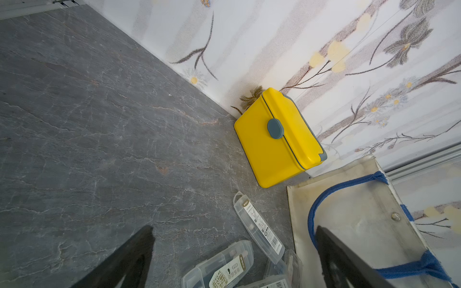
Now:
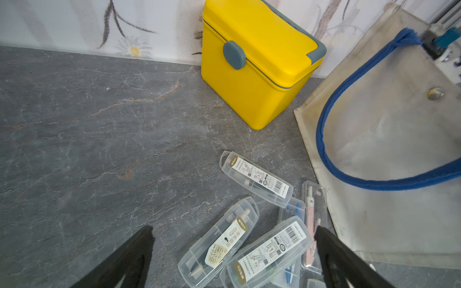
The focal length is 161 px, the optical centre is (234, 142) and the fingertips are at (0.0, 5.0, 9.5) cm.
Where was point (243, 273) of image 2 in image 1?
out of view
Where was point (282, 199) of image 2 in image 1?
[276, 255]
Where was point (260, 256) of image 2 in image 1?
out of view
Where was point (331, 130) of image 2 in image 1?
[319, 215]
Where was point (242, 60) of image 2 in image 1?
[281, 134]
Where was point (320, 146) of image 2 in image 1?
[311, 223]
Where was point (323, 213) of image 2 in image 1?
[297, 285]
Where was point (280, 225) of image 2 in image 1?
[270, 278]
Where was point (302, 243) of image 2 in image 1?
out of view
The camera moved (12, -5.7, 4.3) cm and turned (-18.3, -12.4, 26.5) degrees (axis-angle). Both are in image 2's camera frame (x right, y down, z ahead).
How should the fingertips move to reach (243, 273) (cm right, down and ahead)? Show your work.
In image 1: out of view, so can't triangulate
Depth ≈ 21.0 cm
Right of the camera ≈ 1.2 cm
Down from the camera ≈ 16.1 cm
From the fingertips = (right, down, depth) - fingertips = (1.2, 16.1, 21.0) - (0.0, 5.0, 9.5) = (1.2, 11.1, 11.5) cm
Is that point where the fingertips would close? no
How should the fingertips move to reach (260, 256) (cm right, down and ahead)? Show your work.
In image 1: out of view, so can't triangulate
Depth ≈ 22.0 cm
Right of the camera ≈ 3.6 cm
Down from the camera ≈ 14.7 cm
From the fingertips = (right, down, depth) - fingertips = (3.6, 14.7, 22.0) - (0.0, 5.0, 9.5) = (3.6, 9.7, 12.5) cm
Is that point where the fingertips would close? no
